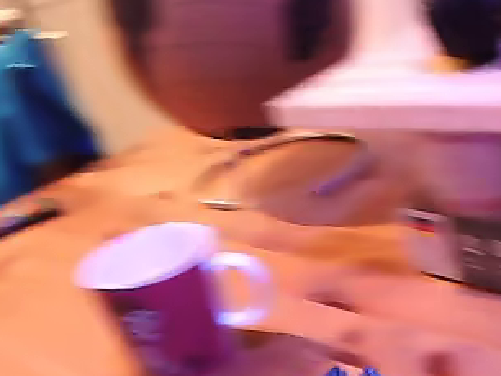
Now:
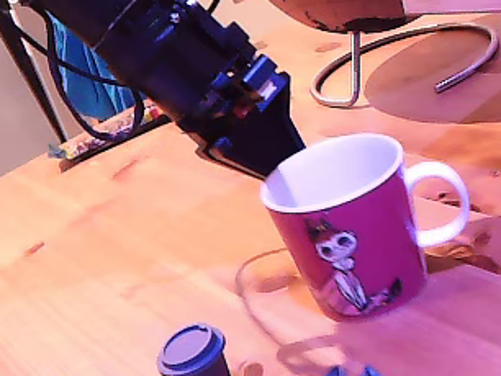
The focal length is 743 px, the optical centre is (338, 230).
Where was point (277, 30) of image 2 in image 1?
[159, 133]
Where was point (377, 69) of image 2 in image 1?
[255, 173]
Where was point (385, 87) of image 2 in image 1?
[263, 190]
